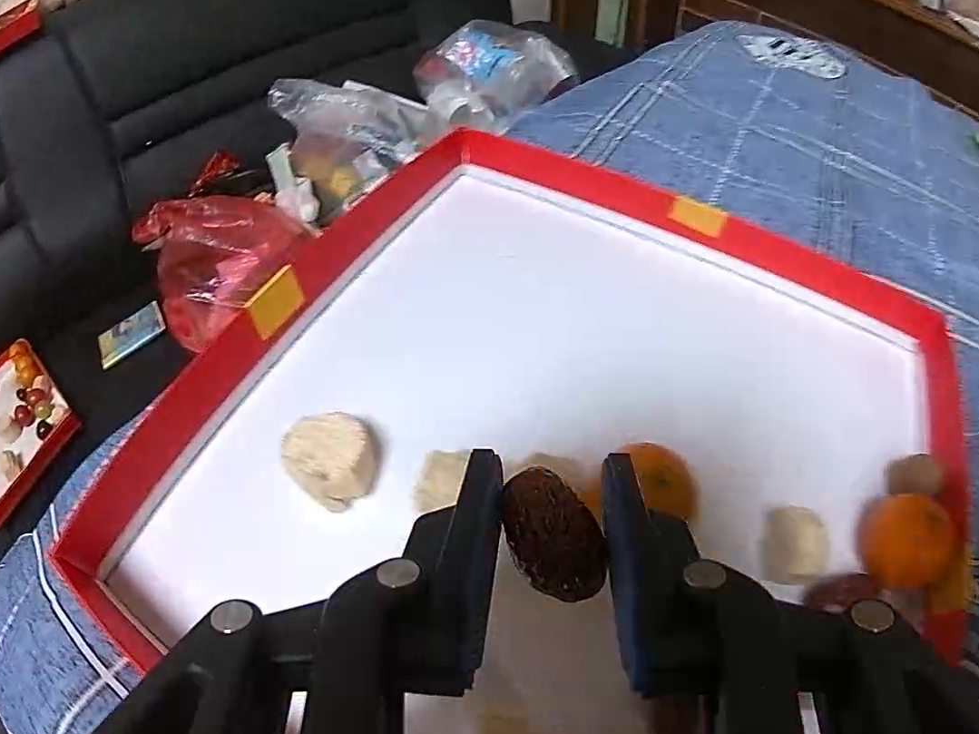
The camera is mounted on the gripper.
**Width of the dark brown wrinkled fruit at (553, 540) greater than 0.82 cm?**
yes

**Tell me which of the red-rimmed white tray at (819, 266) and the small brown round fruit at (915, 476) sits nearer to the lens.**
the small brown round fruit

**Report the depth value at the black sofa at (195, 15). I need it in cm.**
~63.5 cm

